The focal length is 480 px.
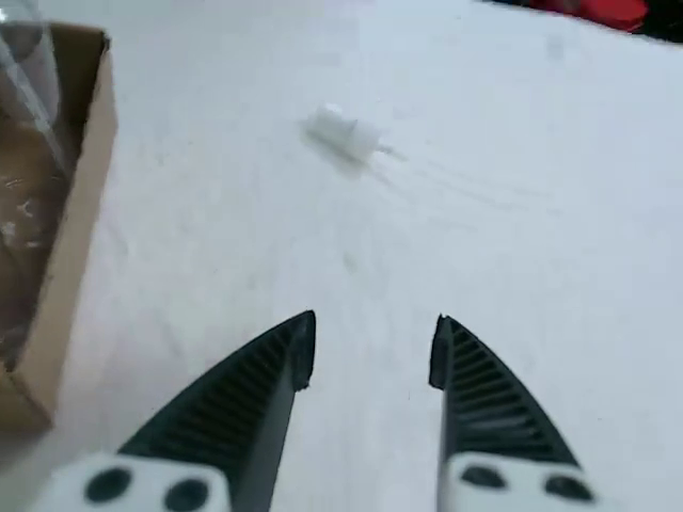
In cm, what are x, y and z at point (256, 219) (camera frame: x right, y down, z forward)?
(-4.8, -1.9, 24.5)

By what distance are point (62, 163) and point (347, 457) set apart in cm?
19.3

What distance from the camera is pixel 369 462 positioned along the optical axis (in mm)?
196

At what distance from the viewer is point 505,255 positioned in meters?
0.277

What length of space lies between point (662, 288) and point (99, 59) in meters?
0.335

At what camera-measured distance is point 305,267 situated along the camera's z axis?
239 mm

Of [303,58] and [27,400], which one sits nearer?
[27,400]

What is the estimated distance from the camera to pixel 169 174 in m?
0.247

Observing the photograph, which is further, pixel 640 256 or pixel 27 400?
pixel 640 256

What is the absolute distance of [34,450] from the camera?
16.8 centimetres

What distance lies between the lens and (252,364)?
111 mm

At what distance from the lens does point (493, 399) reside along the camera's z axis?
0.098m

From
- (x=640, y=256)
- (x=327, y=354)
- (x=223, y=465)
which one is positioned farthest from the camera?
(x=640, y=256)

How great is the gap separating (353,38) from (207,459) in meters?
0.337

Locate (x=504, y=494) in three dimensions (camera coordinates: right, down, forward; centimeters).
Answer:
(2.3, 3.5, 7.2)

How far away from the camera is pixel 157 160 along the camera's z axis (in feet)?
0.820

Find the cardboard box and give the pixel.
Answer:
(77, 203)

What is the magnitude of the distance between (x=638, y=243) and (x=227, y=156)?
10.33 inches
